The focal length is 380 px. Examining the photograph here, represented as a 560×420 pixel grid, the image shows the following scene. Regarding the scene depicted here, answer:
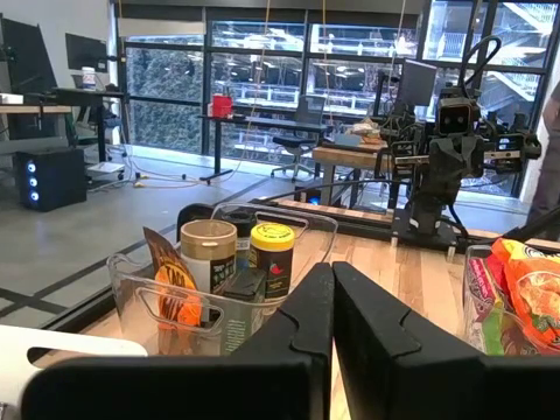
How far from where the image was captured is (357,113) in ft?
14.07

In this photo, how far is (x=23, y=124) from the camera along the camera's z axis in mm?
3519

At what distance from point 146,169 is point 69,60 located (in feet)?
4.94

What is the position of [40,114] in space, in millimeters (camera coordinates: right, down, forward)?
(-2095, -832, 3409)

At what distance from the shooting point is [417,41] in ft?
12.95

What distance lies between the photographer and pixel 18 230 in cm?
289.9

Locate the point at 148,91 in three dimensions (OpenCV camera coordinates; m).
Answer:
(-1.744, -1.579, 5.143)

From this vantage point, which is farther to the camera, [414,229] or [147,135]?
[147,135]

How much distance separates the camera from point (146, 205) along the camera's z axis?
3.68 metres

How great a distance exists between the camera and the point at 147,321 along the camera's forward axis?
35.7cm

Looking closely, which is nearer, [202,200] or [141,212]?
[141,212]

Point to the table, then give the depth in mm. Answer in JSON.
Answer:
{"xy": [403, 275], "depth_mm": 594}

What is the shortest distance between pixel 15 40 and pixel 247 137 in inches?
98.46

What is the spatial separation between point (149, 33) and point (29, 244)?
11.041 ft

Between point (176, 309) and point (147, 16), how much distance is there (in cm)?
543.1

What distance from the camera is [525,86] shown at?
384.6 centimetres

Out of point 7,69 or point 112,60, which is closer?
point 7,69

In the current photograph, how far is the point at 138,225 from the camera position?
3193 mm
